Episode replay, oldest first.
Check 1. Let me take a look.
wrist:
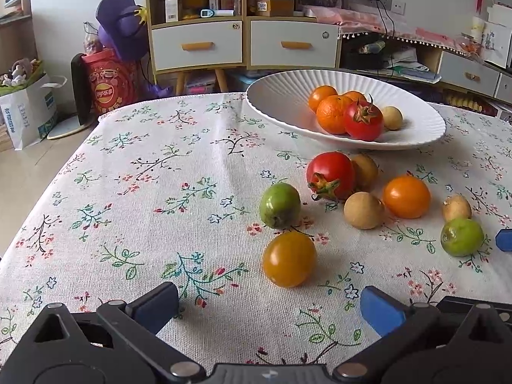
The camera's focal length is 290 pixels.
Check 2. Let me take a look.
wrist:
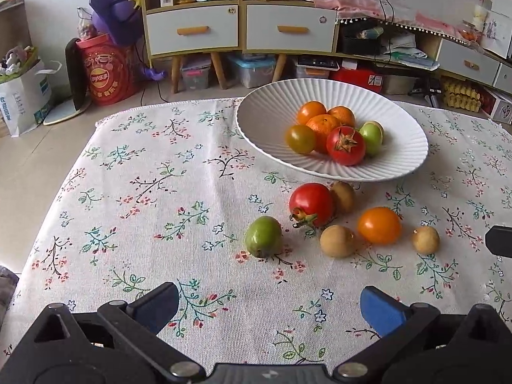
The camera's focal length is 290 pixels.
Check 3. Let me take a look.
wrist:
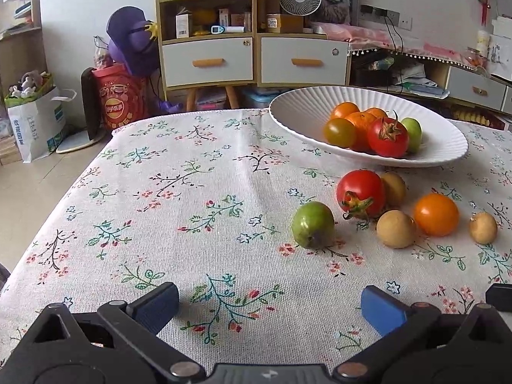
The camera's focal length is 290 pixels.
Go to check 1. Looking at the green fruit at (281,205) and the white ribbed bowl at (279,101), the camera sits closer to the green fruit.
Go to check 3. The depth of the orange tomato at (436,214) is 7.0 inches.
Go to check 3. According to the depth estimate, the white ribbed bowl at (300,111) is 11.9 inches from the camera.
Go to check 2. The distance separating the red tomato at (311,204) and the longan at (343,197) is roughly 1.4 inches.
